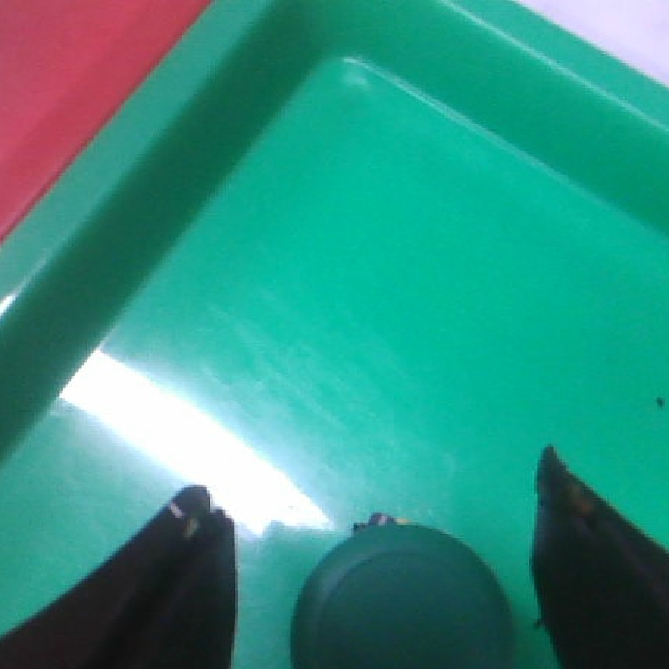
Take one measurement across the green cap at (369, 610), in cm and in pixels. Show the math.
Actual span ≈ 3.8 cm
Endpoints: (294, 610), (510, 610)
Span in pixels = 510 − 294 = 216 px
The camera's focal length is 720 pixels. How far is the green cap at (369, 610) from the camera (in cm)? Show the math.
Depth = focal length × actual span / span in pixels = 720 × 3.8 / 216 = 12.7 cm
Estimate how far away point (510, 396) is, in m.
0.21
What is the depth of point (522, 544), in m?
0.20
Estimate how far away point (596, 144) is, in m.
0.22
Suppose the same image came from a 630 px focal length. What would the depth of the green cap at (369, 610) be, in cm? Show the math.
Depth = focal length × actual span / span in pixels = 630 × 3.8 / 216 = 11.1 cm
